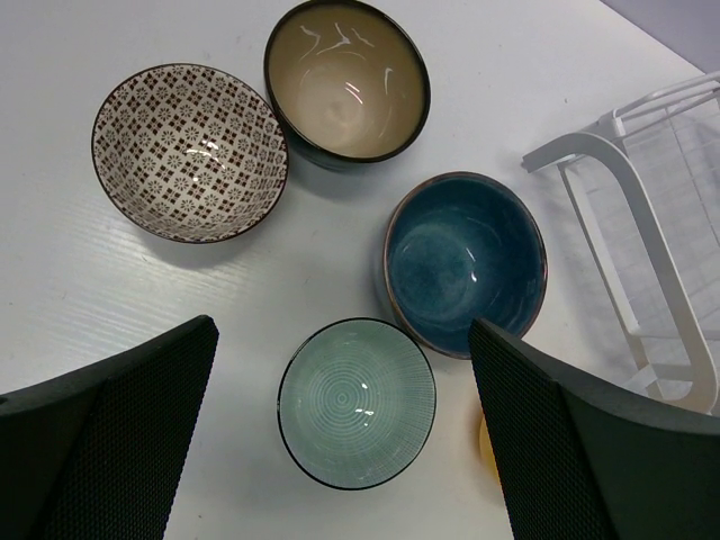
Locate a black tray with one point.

no black tray visible

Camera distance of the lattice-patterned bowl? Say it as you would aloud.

thirty-two centimetres

